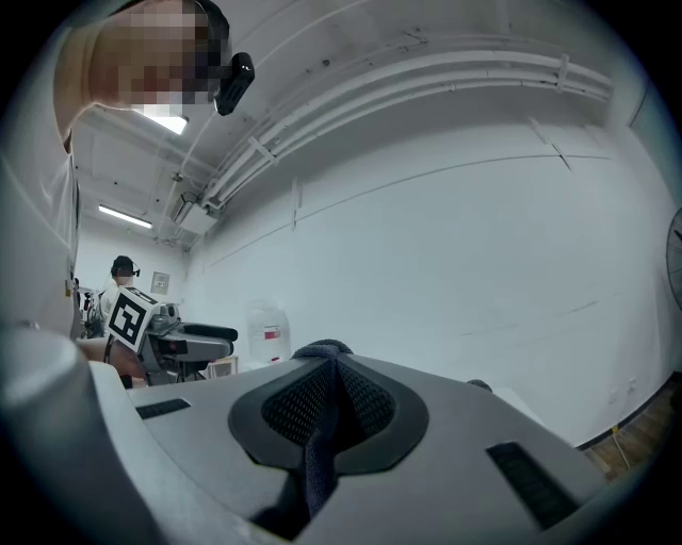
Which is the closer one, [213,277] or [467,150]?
[467,150]

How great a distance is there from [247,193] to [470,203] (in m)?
3.07

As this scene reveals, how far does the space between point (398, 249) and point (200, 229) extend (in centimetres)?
358.7

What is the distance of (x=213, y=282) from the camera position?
232.4cm

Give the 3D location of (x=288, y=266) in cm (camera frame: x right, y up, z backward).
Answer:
(-47.6, 5.1, -146.6)

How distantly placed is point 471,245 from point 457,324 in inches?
18.10

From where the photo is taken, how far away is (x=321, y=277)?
1253mm

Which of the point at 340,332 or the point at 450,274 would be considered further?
the point at 340,332

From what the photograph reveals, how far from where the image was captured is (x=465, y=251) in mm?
796

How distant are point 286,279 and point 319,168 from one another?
1.25 meters

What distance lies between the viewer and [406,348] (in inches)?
33.22

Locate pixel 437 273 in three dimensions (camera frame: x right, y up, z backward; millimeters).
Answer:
(572, -5, -856)

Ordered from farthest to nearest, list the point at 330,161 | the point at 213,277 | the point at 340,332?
1. the point at 213,277
2. the point at 330,161
3. the point at 340,332

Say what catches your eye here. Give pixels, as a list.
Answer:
- cloth [318,452]

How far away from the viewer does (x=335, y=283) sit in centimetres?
118.1

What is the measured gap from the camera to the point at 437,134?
101.0cm

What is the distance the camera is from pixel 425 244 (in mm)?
923

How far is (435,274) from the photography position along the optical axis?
861 millimetres
